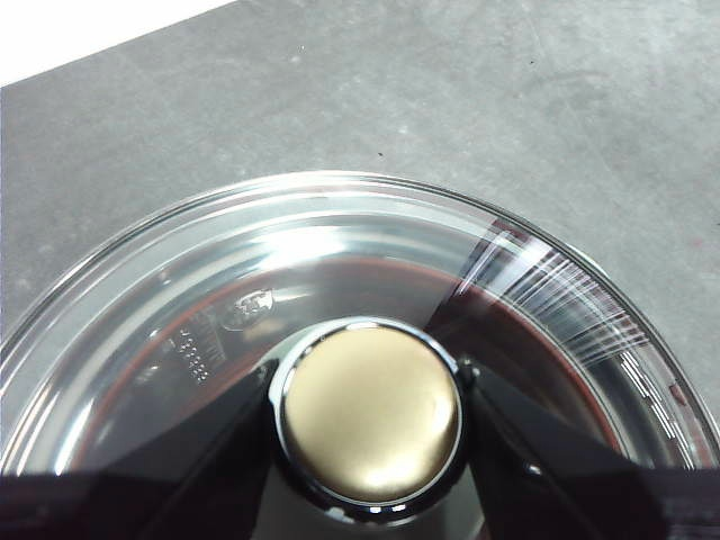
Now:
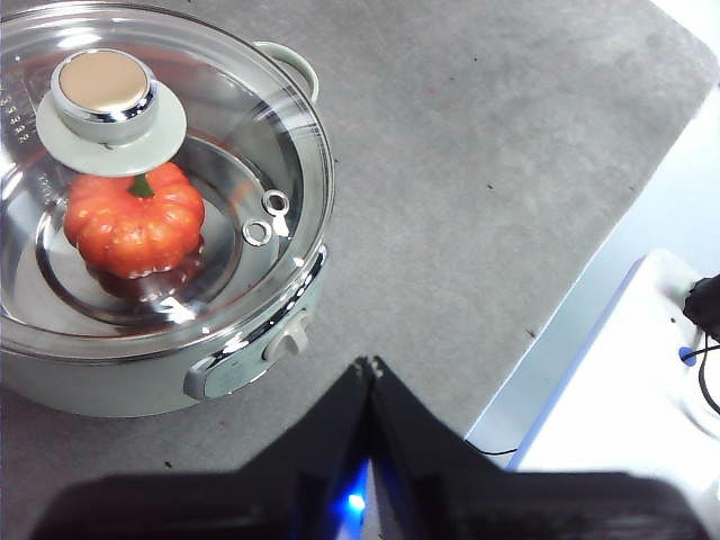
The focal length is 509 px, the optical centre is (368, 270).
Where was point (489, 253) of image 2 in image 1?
out of view
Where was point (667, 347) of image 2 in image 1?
out of view
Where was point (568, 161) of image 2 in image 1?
out of view
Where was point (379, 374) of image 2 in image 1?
on the gripper
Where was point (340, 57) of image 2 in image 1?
[566, 207]
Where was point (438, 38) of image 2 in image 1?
[688, 171]
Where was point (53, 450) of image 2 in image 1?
out of view
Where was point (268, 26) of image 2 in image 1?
[473, 175]
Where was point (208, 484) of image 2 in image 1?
on the gripper
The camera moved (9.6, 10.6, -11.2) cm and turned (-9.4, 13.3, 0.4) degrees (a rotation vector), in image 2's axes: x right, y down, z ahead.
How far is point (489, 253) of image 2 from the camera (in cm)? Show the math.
In image 1: out of view, so can't triangulate
Depth ~ 49.7 cm
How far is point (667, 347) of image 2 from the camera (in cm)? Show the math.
In image 1: out of view, so can't triangulate
Depth ~ 49.7 cm
